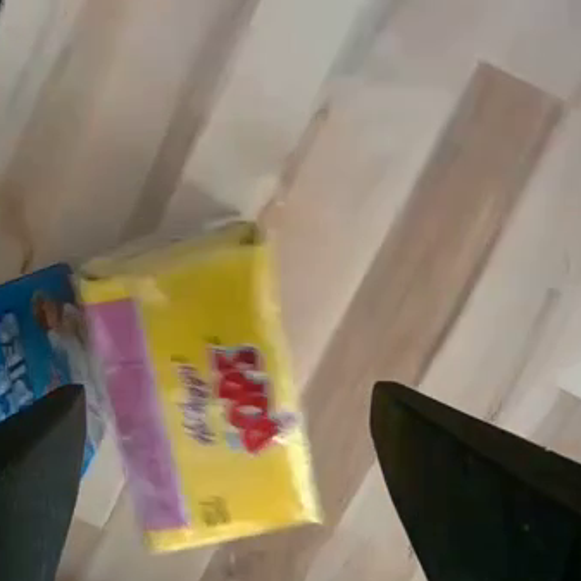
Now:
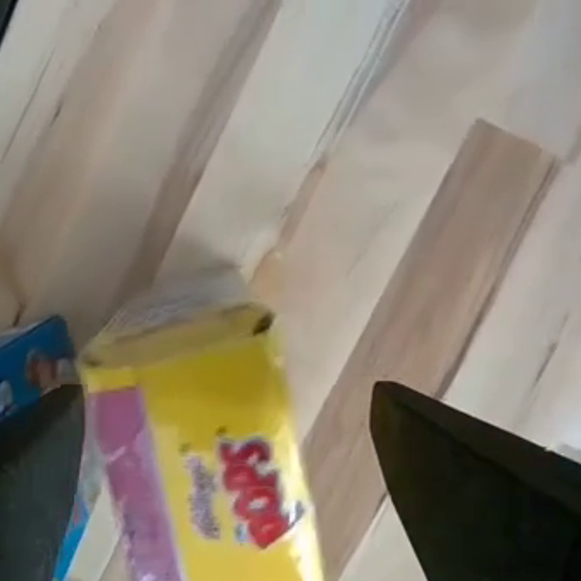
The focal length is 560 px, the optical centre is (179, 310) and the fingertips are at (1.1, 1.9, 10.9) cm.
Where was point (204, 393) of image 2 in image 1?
[196, 303]
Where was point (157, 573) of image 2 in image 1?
[153, 478]
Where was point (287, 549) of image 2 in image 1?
[277, 455]
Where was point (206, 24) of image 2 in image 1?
out of view
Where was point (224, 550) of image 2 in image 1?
[217, 456]
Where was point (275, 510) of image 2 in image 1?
[264, 416]
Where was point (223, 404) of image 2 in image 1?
[215, 313]
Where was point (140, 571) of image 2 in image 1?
[137, 477]
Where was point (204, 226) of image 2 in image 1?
[207, 174]
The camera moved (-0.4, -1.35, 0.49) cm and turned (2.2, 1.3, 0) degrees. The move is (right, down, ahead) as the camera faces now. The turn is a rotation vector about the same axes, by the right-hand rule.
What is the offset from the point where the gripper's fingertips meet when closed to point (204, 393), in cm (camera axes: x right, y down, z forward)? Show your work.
Match in image 1: (196, 303)
Lens distortion: small
With the camera's turn undone = (196, 303) rotated by (-2.2, -1.3, 0) degrees = (183, 325)
Shift in y = 325 - 393 = -68 px
Pixels from centre = 325 - 310 = 15 px
Depth = (focal length · move down - pixels from centre · move ahead) / shift = (560 · (-1.35) - 15 · 0.49) / (-68) = (-756 - 7.35) / (-68) = -763.35 / (-68) = 11.2 cm
Right of the camera = (x - centre x) · depth / focal length = (204 - 179) · 11.2 / 560 = 0.5 cm
Down from the camera = (y - centre y) · depth / focal length = (393 - 310) · 11.2 / 560 = 1.7 cm
From the fingertips = (right, down, depth) - fingertips = (0.5, 1.7, 11.2) - (1.1, 1.9, 10.9) = (-0.6, -0.2, 0.3) cm
Between the fingers? yes
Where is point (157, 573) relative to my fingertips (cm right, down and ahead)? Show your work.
Match in image 1: (153, 478)
Lens distortion: small
With the camera's turn undone = (153, 478) rotated by (-2.2, -1.3, 0) degrees = (140, 502)
Shift in y = 502 - 573 = -71 px
Pixels from centre = 502 - 310 = 192 px
Depth = (focal length · move down - pixels from centre · move ahead) / shift = (560 · (-1.35) - 192 · 0.49) / (-71) = (-756 - 94.08) / (-71) = -850.08 / (-71) = 12.0 cm
Right of the camera = (x - centre x) · depth / focal length = (157 - 179) · 12.0 / 560 = -0.5 cm
Down from the camera = (y - centre y) · depth / focal length = (573 - 310) · 12.0 / 560 = 5.6 cm
From the fingertips = (right, down, depth) - fingertips = (-0.5, 5.6, 12.0) - (1.1, 1.9, 10.9) = (-1.6, 3.7, 1.1) cm
Between the fingers? no
